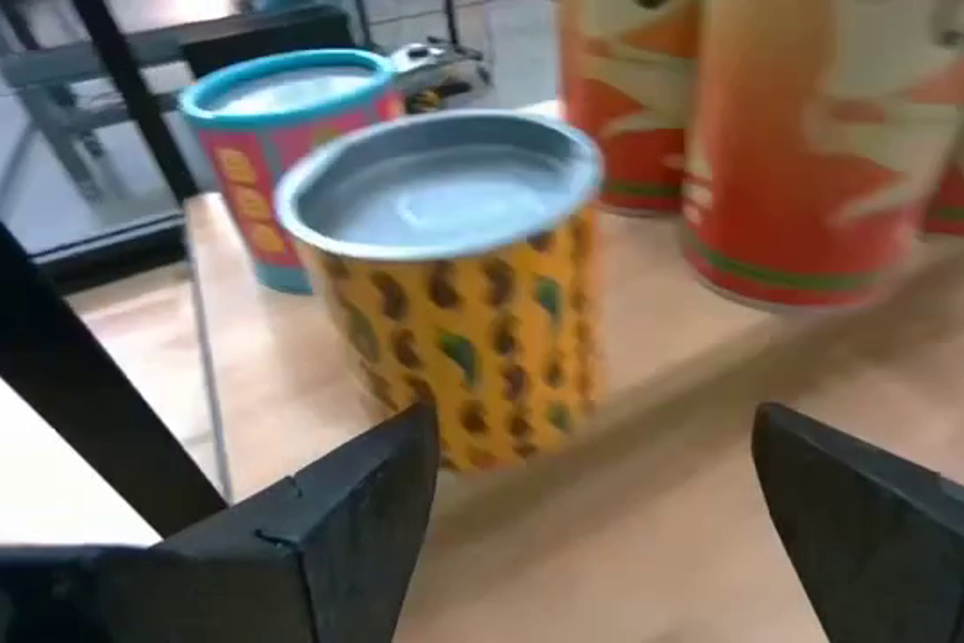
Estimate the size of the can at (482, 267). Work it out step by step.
Real size ≈ 8.0 cm
Edge pixels: (403, 120), (570, 430)
Size in pixels = √((570 - 403)² + (430 - 120)²) = 352 px
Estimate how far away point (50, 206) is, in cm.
229.0
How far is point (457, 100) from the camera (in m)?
2.944
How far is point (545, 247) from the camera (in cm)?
9.9
